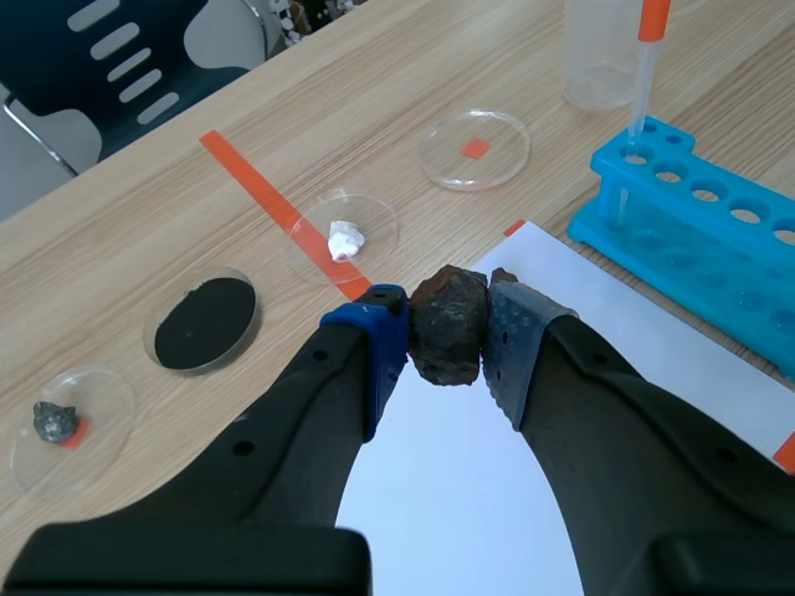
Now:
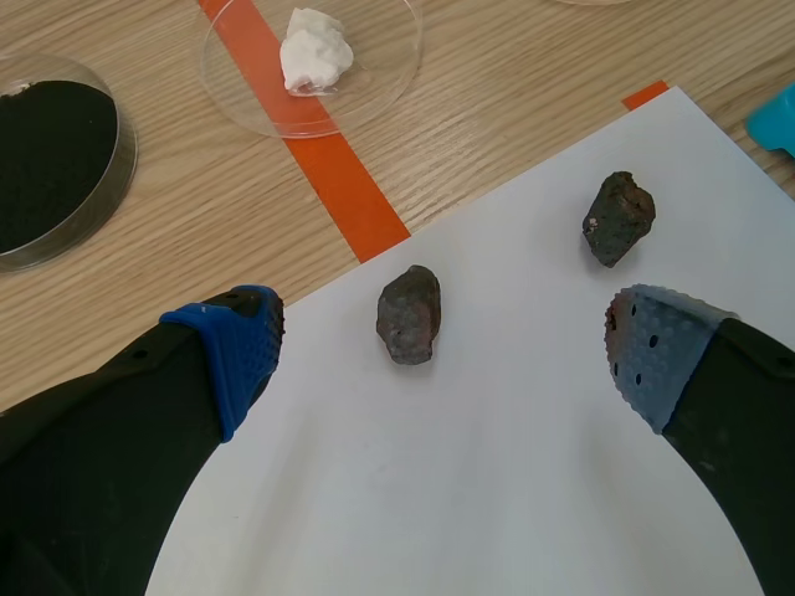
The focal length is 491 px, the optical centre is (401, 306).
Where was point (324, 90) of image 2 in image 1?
[352, 257]
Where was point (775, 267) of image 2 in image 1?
[589, 297]
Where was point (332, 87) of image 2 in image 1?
[355, 255]
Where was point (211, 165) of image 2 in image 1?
[301, 304]
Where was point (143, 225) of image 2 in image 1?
[272, 339]
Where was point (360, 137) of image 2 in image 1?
[374, 276]
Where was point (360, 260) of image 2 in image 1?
hidden
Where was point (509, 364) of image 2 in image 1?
hidden
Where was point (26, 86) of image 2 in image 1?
[201, 284]
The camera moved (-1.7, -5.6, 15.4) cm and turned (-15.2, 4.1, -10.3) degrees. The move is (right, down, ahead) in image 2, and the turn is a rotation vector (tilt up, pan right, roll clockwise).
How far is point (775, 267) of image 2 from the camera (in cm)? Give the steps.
Match in image 1: (589, 297)
Lens distortion: small
Without the rotation = (589, 297) rotated by (15.2, -4.1, 10.3) degrees = (565, 197)
Shift in x = 565 - 775 = -210 px
Pixels from centre = 565 - 401 = 164 px
Depth = (focal length * move right - pixels from centre * move ahead) / shift = (491 * (-1.7) - 164 * 15.4) / (-210) = (-834.7 - 2525.6) / (-210) = -3360.3 / (-210) = 16.0 cm
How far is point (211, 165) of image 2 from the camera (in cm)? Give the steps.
Match in image 1: (301, 304)
Lens distortion: small
Without the rotation = (301, 304) rotated by (15.2, -4.1, 10.3) degrees = (273, 147)
Shift in x = 273 - 211 = 62 px
Pixels from centre = 273 - 401 = -128 px
Depth = (focal length * move right - pixels from centre * move ahead) / shift = (491 * (-1.7) - (-128) * 15.4) / 62 = (-834.7 - (-1971.2)) / 62 = 1136.5 / 62 = 18.3 cm
